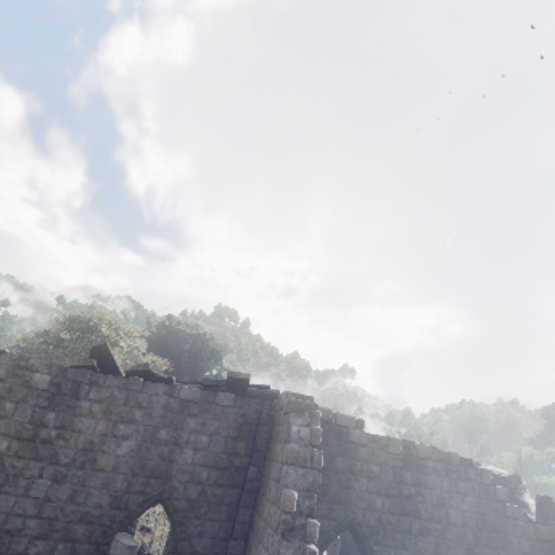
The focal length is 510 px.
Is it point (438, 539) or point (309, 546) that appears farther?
point (438, 539)

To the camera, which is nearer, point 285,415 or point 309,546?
point 309,546

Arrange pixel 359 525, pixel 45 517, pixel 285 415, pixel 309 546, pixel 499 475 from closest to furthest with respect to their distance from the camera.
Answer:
pixel 309 546 → pixel 285 415 → pixel 45 517 → pixel 359 525 → pixel 499 475

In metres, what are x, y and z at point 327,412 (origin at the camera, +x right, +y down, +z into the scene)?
(1.56, 4.04, 15.19)

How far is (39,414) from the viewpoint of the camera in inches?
552

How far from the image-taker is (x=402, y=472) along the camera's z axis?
49.3 feet

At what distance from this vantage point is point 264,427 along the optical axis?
14526mm

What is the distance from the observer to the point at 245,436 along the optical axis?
1467cm

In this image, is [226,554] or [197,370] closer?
[226,554]

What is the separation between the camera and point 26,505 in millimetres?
13315

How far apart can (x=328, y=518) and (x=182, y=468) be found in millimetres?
4255

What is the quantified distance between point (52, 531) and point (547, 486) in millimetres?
65675

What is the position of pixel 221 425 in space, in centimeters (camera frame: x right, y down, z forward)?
(-148, 418, 1467)

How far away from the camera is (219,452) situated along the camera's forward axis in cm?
1440

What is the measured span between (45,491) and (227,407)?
190 inches

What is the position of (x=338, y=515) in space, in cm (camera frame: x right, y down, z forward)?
(179, 669, 1433)

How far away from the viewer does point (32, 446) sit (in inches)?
542

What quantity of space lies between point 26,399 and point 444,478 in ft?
39.2

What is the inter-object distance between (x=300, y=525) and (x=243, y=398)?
5779 mm

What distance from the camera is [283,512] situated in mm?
9676

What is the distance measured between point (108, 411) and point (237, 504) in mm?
4261

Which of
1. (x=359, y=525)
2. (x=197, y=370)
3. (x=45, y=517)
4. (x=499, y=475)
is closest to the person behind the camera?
(x=45, y=517)

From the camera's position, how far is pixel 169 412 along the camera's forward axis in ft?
47.8
